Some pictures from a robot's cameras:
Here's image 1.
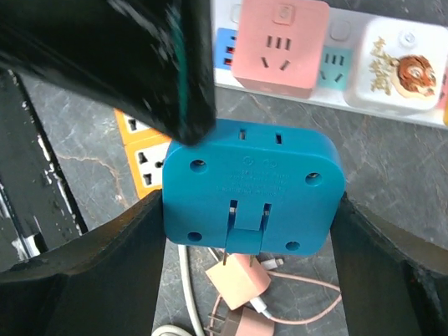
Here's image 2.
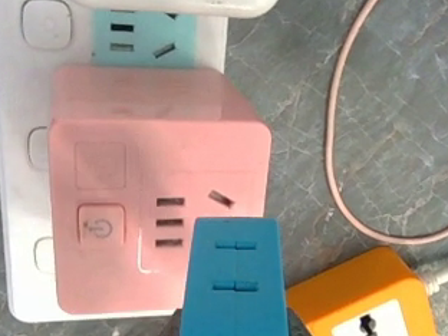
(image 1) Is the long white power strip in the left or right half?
right
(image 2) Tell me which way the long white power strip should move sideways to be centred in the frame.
right
